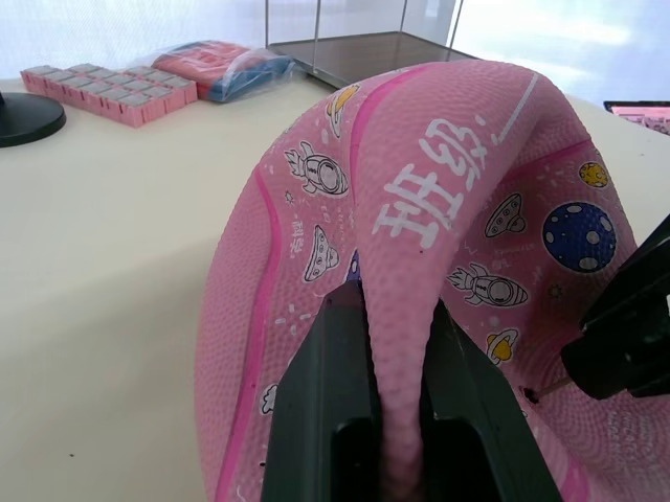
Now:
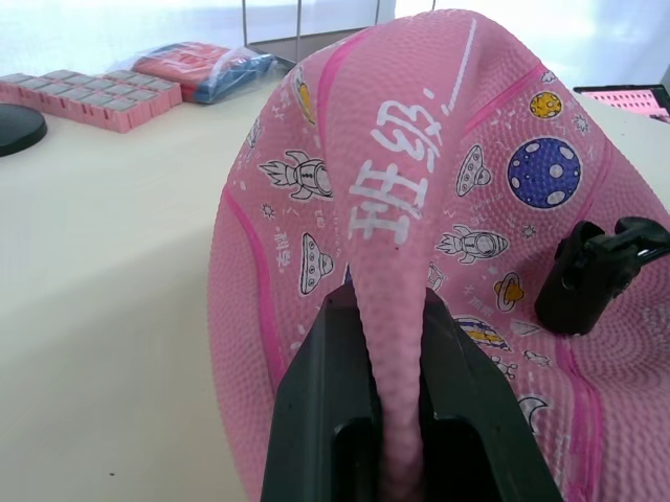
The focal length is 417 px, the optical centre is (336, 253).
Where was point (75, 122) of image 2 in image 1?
[93, 115]
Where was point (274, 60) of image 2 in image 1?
[292, 61]
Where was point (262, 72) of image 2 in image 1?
[278, 73]
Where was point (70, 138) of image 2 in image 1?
[86, 130]
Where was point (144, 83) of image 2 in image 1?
[162, 79]
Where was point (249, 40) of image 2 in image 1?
[270, 41]
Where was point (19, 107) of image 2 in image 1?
[43, 97]
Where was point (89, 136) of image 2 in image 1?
[104, 129]
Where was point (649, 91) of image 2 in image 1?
out of view
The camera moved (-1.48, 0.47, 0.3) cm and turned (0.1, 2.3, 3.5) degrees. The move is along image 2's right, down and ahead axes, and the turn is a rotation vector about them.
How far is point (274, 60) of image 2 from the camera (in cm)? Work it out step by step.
Match in image 1: (292, 61)
Lens distortion: small
Without the rotation = (292, 61) rotated by (-0.1, -2.3, -3.5) degrees = (263, 64)
Disparity in x = 263 − 274 = -11 px
Pixels from centre = 263 − 336 = -73 px
Depth = (focal length × move right − pixels from centre × move ahead) / disparity = (417 × (-1.48) − (-73) × 0.3) / (-11) = (-617.16 − (-21.9)) / (-11) = -595.26 / (-11) = 54.1 cm
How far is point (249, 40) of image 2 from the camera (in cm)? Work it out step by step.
Match in image 1: (270, 41)
Lens distortion: small
Without the rotation = (270, 41) rotated by (-0.1, -2.3, -3.5) degrees = (240, 45)
Disparity in x = 240 − 249 = -9 px, too small to triangulate
Depth ≈ 61.7 cm
